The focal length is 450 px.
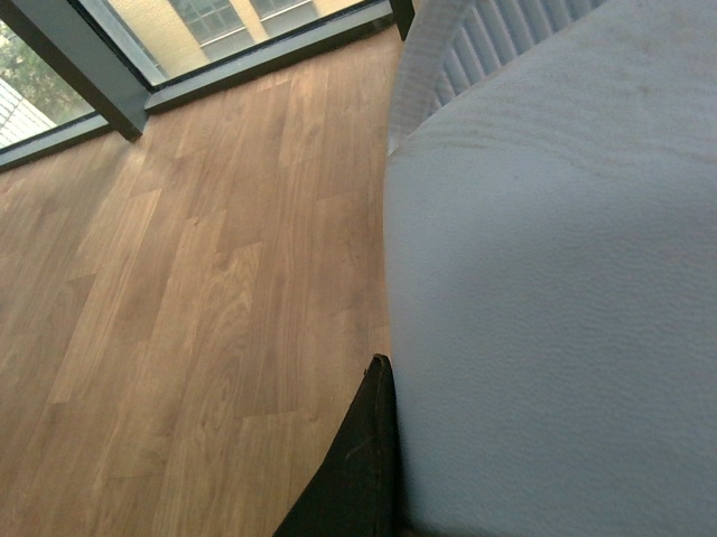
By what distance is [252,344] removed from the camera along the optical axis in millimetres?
714

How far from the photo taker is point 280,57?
45.18 inches

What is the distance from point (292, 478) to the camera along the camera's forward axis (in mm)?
573

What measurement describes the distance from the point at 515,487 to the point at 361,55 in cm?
113.0

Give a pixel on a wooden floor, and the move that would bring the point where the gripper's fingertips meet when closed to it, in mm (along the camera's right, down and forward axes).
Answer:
(202, 291), offset (-297, 9, 724)

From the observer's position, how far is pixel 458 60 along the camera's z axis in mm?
98

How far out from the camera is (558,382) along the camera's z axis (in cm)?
6.3

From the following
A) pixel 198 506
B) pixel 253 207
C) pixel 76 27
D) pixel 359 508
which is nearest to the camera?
pixel 359 508

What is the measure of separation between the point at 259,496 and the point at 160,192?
76.0cm

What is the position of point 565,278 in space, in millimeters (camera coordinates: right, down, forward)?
(30, 0, 64)

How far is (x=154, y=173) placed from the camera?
111.5 centimetres

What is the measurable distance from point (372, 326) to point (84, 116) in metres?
1.275

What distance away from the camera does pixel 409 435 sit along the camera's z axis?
74 mm

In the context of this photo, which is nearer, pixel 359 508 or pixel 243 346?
pixel 359 508

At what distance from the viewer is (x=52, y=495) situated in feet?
2.313

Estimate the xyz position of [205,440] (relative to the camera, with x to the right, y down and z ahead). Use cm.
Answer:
(-22.3, 24.1, 65.0)

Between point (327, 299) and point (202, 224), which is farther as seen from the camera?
point (202, 224)

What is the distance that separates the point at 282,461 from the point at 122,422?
0.320 metres

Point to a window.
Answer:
(213, 28)
